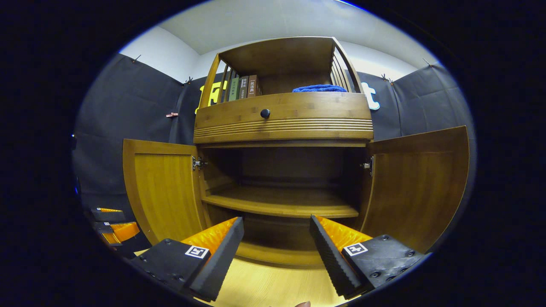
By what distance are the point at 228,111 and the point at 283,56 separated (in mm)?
498

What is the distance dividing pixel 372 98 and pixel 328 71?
1.441 feet

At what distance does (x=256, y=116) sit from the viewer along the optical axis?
1.140 feet

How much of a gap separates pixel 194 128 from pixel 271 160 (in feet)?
1.543

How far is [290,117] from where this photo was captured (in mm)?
329

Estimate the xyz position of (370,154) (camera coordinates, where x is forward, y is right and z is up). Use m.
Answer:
(0.284, 0.245, 0.006)

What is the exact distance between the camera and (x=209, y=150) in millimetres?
484

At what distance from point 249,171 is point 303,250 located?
57.1 centimetres

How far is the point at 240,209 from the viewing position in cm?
40.1

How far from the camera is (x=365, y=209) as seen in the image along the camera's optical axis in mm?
279

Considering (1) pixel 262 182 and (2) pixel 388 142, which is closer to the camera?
(2) pixel 388 142

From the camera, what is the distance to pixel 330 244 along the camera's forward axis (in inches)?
3.05

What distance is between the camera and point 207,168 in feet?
1.578

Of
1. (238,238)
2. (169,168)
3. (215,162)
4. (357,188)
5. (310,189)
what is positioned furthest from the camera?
(310,189)

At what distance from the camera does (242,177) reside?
78.4 centimetres

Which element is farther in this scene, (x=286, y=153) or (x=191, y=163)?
(x=286, y=153)

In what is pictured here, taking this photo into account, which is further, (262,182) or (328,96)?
(262,182)

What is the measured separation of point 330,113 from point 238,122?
0.806ft

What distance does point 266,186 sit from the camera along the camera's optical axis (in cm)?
71.5

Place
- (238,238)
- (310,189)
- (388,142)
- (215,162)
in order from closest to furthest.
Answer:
(238,238) < (388,142) < (215,162) < (310,189)

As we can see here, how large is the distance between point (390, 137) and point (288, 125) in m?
0.910

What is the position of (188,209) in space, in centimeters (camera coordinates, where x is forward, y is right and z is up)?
(34.7, -27.4, -18.9)

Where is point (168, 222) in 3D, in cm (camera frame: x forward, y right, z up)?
(25.4, -29.3, -20.8)
